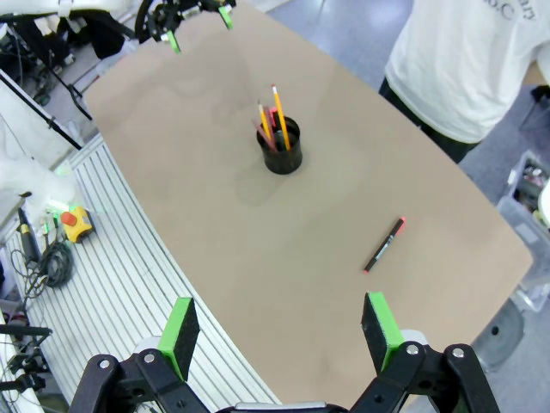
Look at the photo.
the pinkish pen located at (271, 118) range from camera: 22.7 inches
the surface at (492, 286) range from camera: 20.7 inches
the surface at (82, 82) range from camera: 83.7 inches
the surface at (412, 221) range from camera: 23.2 inches
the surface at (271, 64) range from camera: 29.6 inches
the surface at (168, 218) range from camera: 25.8 inches
